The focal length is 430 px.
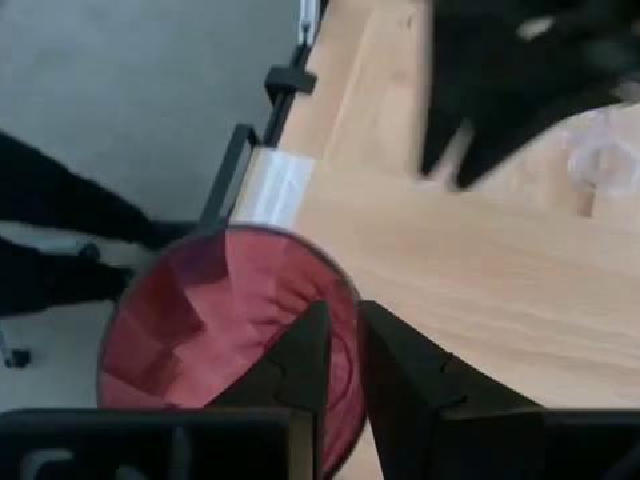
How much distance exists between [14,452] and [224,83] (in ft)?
5.270

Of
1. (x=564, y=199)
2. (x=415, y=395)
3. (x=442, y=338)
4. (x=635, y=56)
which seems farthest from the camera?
(x=564, y=199)

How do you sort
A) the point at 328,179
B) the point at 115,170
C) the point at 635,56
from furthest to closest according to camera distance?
the point at 115,170, the point at 328,179, the point at 635,56

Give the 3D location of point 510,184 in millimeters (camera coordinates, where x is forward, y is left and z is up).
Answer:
(435, -189, 55)

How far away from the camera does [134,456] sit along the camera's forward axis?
3.5cm

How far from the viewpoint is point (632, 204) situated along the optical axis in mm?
414

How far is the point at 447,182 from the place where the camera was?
305mm

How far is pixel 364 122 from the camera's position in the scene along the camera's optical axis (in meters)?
0.482

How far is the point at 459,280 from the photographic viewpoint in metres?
0.283

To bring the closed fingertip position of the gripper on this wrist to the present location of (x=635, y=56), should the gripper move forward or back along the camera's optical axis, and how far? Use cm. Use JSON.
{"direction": "forward", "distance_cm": 6.7}

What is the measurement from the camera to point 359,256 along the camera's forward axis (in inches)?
11.76

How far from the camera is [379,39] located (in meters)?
0.509

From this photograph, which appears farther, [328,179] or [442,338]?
[328,179]

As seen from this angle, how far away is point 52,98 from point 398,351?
6.325ft

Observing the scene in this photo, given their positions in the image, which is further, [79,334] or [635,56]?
[79,334]

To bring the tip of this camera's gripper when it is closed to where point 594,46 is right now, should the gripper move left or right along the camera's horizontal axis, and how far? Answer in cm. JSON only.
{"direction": "right", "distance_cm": 10.3}

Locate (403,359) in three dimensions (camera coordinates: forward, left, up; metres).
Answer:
(0.075, -0.014, -0.021)

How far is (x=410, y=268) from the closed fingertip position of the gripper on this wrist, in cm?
18.9

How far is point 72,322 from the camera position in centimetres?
119.6

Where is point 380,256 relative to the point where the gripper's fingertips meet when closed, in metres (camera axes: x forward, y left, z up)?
(0.187, -0.033, 0.008)

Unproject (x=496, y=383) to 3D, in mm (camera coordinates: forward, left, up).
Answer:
(67, -27, -22)

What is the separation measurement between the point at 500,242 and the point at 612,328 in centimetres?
8.1

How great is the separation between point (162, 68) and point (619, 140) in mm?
1534

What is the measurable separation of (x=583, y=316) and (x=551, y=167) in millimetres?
219

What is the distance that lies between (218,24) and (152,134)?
1.623ft

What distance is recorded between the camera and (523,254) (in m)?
0.282

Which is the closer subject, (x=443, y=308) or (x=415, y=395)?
(x=415, y=395)
